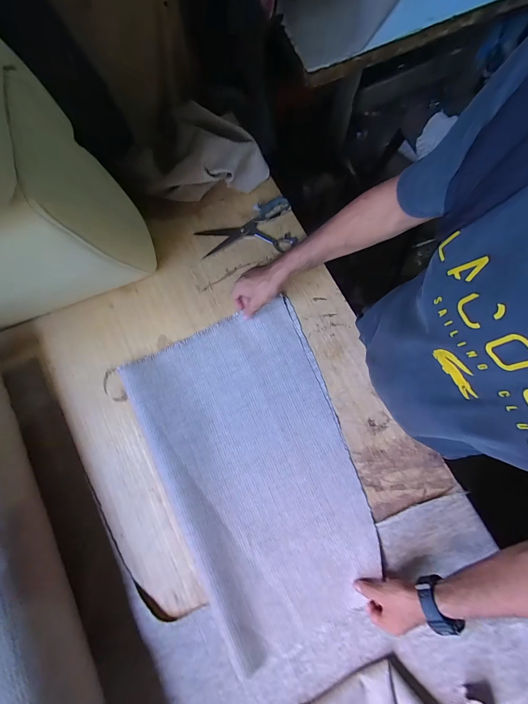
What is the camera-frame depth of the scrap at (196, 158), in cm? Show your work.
Edges: (123, 166), (268, 166)
Real size across the line of sight ≈ 33.4 cm
Size in the image = 268 - 123 = 145 px
Focal length ≈ 290 px
Distance from the camera = focal length × real size / size in the image = 290 × 33.4 / 145 = 66.8 cm
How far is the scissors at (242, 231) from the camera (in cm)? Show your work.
Edges: (194, 235), (287, 200)
Real size across the line of sight ≈ 23.7 cm
Size in the image = √((287 - 194)² + (235 - 200)²) = 99 px
Distance from the camera = focal length × real size / size in the image = 290 × 23.7 / 99 = 69.4 cm
